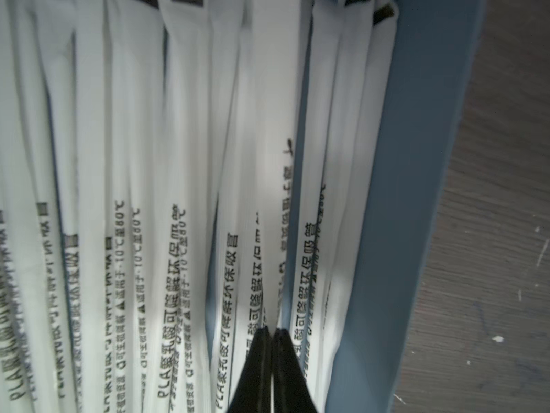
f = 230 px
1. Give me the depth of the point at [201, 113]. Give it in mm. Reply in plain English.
Judging by eye, the point at [201, 113] is 87 millimetres from the camera.
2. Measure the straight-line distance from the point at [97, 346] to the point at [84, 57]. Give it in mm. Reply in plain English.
From the point at [97, 346] to the point at [84, 57] it is 109 millimetres.
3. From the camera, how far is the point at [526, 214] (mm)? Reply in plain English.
The point at [526, 214] lies at roughly 121 millimetres from the camera.
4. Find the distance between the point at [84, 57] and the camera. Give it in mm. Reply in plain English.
The image puts the point at [84, 57] at a depth of 81 millimetres.
